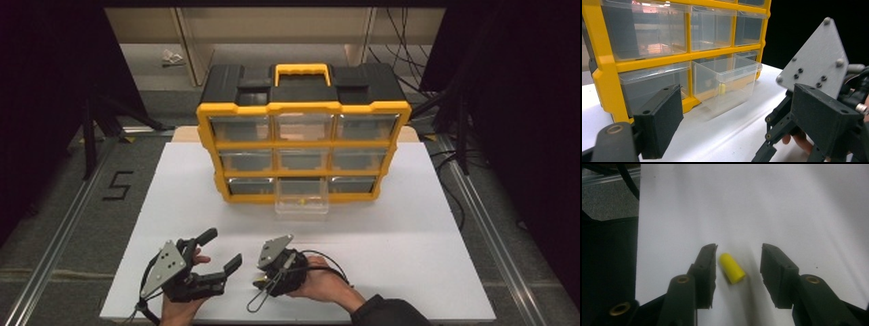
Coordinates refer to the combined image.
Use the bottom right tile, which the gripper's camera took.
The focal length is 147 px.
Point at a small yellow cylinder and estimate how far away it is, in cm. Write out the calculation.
Location: (732, 267)
Endpoints: (723, 253), (739, 280)
Apparent size = √((739 - 723)² + (280 - 253)²) = 31 px
Actual size ≈ 2.6 cm
Distance from the camera = focal length · actual size / apparent size = 147 · 2.6 / 31 = 12.3 cm
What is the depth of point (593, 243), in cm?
21.1
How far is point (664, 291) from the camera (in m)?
0.12
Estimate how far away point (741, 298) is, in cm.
11.1
